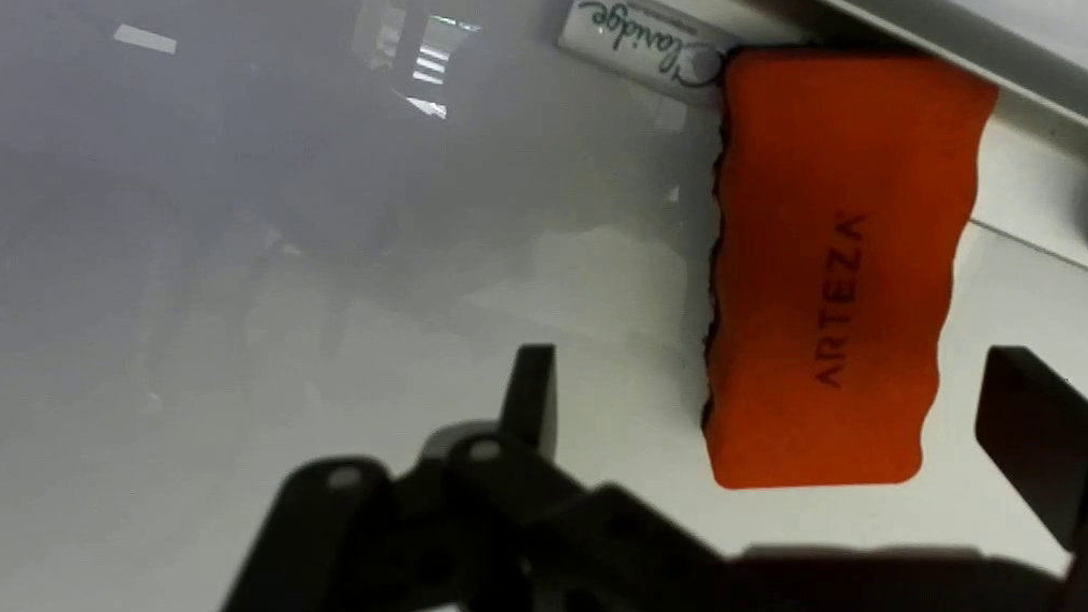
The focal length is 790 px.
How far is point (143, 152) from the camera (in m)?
0.184
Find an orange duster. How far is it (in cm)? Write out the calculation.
Pixel: (847, 165)
Endpoints: (711, 262), (952, 278)
Apparent size = √((952 - 711)² + (278 - 262)²) = 242 px
Actual size ≈ 5.5 cm
Distance from the camera = focal length · actual size / apparent size = 790 · 5.5 / 242 = 18.0 cm
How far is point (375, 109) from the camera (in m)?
0.184
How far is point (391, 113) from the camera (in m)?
0.185
